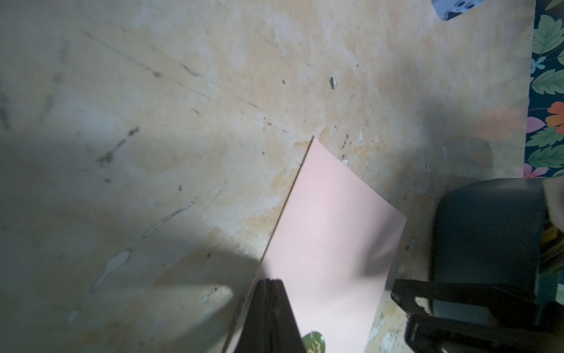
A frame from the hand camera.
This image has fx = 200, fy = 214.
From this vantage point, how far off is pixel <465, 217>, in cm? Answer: Around 18.0 cm.
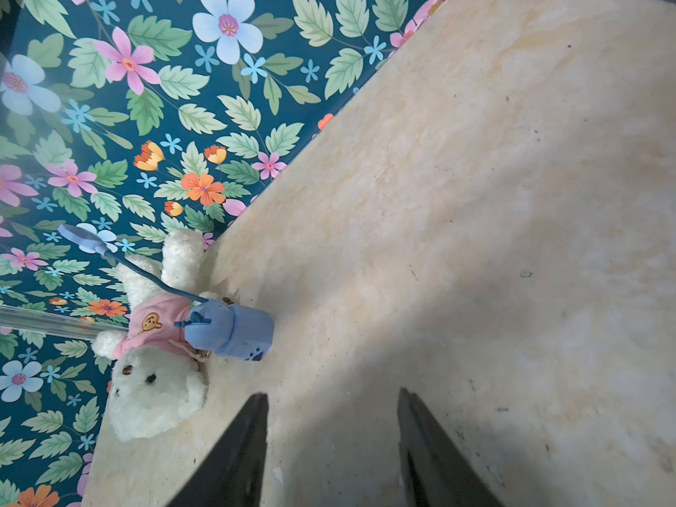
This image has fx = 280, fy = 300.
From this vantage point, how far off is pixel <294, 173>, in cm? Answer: Around 48.0 cm.
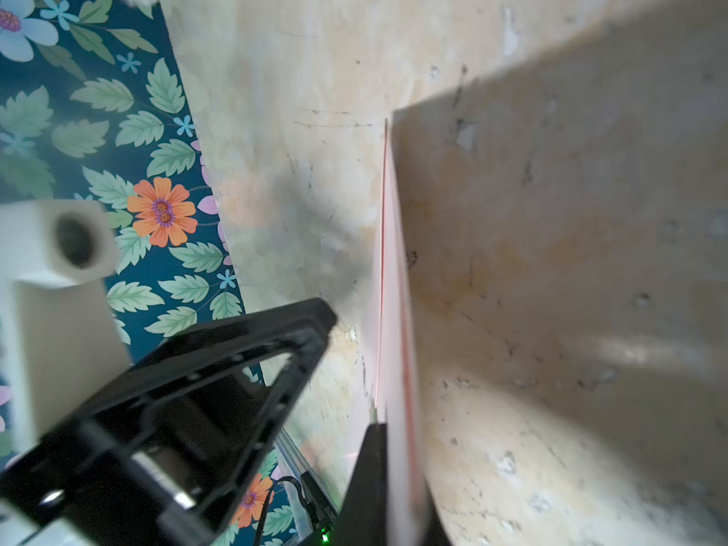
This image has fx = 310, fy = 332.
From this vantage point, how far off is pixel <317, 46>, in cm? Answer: Around 14.0 cm.
